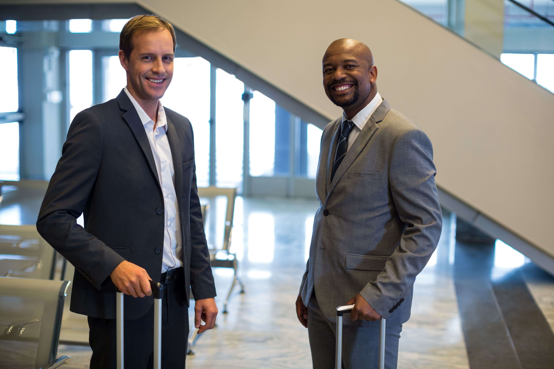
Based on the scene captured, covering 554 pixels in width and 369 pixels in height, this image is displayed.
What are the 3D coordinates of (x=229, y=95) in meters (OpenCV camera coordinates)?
(-1.04, -1.92, 9.76)

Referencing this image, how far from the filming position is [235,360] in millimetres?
3211

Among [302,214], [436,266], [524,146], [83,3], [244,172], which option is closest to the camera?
[524,146]

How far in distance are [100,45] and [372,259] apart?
9986mm

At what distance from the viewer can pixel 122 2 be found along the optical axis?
377cm

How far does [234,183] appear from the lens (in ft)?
33.0

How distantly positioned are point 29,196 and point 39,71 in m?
7.87

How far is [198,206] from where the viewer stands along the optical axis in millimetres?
1790

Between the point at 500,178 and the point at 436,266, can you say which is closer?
the point at 500,178

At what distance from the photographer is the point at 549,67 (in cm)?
321

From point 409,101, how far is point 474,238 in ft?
13.3

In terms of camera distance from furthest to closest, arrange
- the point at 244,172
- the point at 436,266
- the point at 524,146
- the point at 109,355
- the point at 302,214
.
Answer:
the point at 244,172, the point at 302,214, the point at 436,266, the point at 524,146, the point at 109,355

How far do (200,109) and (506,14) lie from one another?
7.47 metres

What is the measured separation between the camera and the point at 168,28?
1.50 metres

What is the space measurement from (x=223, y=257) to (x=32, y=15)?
2706 millimetres

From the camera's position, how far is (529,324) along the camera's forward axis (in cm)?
397

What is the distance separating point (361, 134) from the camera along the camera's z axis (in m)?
1.67

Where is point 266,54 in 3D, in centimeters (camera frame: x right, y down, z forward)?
(-8, -104, 360)

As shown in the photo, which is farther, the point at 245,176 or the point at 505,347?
the point at 245,176

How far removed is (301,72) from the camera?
357 cm

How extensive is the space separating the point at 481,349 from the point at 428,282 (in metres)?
1.52

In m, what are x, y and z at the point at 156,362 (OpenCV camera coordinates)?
(-0.37, 0.55, 1.38)

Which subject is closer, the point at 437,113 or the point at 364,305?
the point at 364,305
